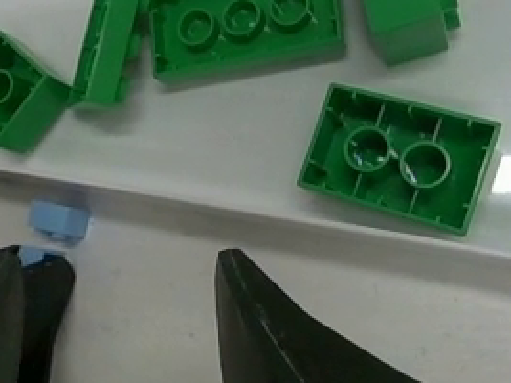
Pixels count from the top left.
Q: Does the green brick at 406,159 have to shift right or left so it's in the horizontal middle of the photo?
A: Left
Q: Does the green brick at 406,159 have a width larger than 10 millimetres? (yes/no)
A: Yes
